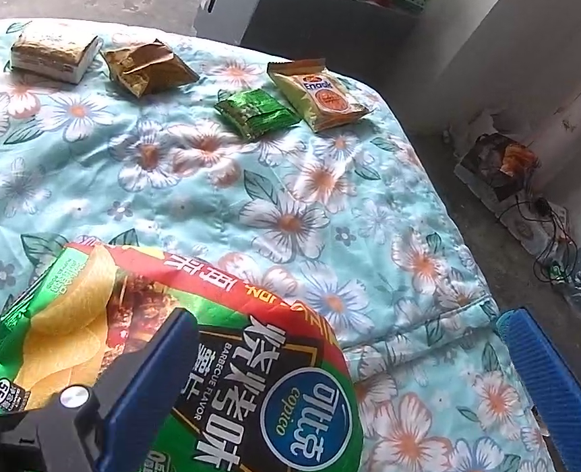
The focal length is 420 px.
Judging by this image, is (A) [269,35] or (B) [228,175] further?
(A) [269,35]

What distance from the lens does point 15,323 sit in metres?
0.183

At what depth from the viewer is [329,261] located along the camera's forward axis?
0.324 m

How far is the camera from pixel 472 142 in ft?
4.809

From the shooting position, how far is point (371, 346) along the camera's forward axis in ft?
0.962

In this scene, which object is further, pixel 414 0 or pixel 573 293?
pixel 573 293

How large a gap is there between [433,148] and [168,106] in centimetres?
132.1

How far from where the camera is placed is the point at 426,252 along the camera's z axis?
1.203ft

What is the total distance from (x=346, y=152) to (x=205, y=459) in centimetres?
30.8

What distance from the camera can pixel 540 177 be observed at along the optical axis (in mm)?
1387

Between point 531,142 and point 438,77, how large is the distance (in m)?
0.479

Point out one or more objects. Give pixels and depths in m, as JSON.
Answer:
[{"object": "floral quilt", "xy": [286, 190], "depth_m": 0.342}]

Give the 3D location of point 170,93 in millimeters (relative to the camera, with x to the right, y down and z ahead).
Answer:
(-113, -127, 355)

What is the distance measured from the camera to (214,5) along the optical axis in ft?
3.506

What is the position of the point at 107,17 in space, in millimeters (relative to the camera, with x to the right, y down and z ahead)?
(-658, -716, 1177)

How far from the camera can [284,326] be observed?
0.215 meters

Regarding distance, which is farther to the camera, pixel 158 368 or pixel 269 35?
pixel 269 35

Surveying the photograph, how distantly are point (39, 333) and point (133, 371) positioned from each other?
13.5cm
